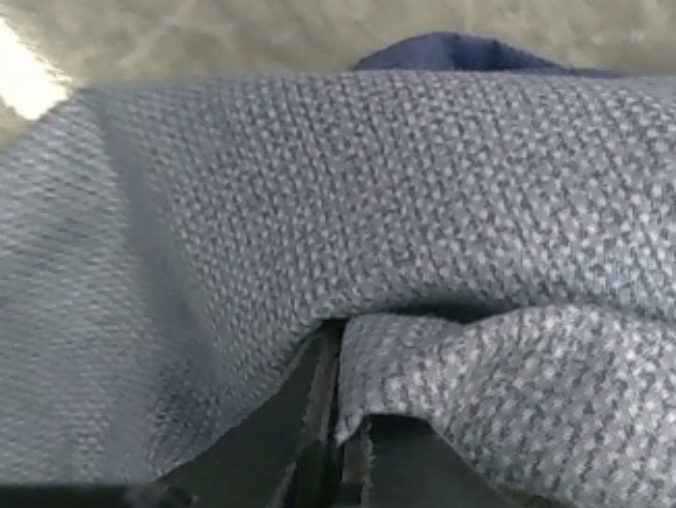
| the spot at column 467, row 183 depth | 137 millimeters |
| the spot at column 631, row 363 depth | 116 millimeters |
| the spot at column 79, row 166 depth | 190 millimeters |
